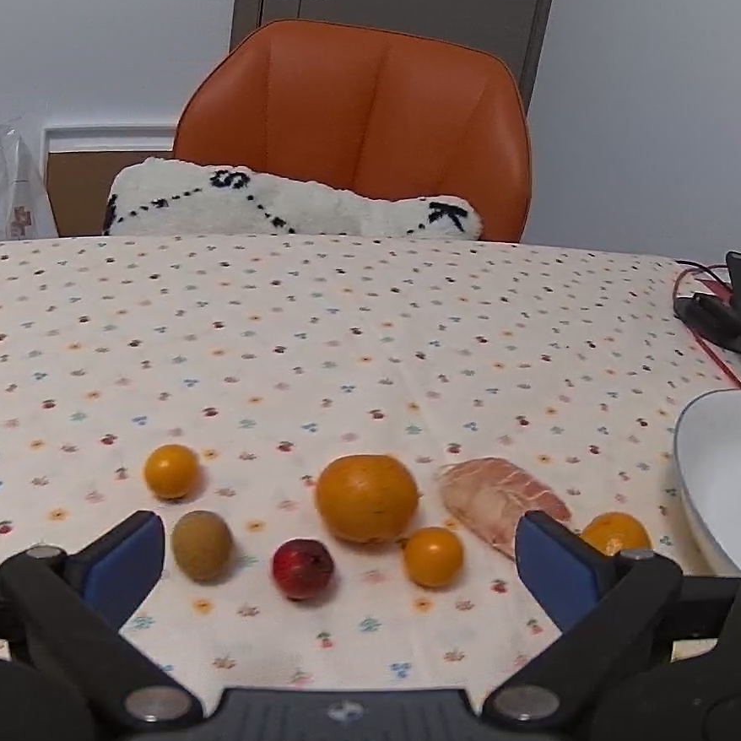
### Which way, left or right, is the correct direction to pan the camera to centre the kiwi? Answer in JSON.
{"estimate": "left"}

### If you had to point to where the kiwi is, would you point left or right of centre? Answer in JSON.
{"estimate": "left"}

